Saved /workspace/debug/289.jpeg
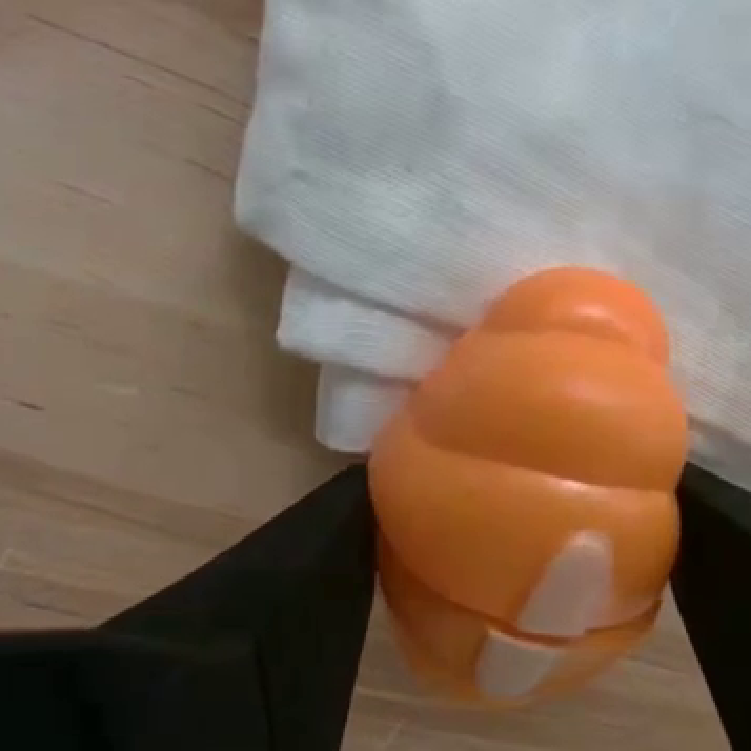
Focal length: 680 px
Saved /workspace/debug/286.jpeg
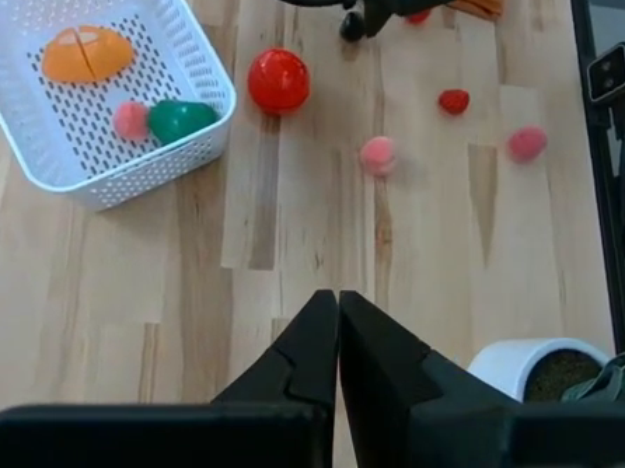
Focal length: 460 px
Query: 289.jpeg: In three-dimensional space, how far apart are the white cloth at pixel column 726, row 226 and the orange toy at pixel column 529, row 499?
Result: About 4.9 cm, straight-line.
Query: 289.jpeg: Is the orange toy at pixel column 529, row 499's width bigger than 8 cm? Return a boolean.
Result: false
